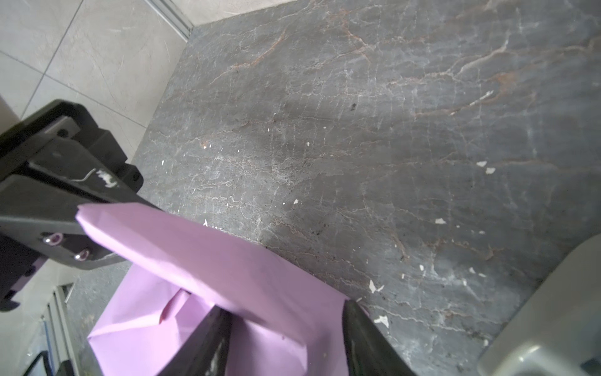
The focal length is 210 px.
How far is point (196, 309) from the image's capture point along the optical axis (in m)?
0.102

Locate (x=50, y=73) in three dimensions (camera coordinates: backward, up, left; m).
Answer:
(-0.437, 0.223, 0.494)

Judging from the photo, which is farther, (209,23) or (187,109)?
(209,23)

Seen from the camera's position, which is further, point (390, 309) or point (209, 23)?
point (209, 23)

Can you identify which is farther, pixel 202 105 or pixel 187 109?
pixel 187 109

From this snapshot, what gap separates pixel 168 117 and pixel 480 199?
0.547 metres

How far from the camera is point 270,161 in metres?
0.284

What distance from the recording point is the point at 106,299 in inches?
15.74

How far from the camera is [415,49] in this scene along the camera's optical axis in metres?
0.223

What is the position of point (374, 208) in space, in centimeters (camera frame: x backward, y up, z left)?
(-20.1, -1.9, -8.3)

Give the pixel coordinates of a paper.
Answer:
(228,260)

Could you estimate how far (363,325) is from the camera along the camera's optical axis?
0.242 ft

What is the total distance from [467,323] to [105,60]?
2.475 ft

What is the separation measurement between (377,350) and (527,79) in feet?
0.767

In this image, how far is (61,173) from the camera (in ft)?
0.363

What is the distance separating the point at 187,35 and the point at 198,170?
1.510ft

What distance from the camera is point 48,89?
44.1 centimetres

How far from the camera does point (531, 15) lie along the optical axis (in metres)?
0.179
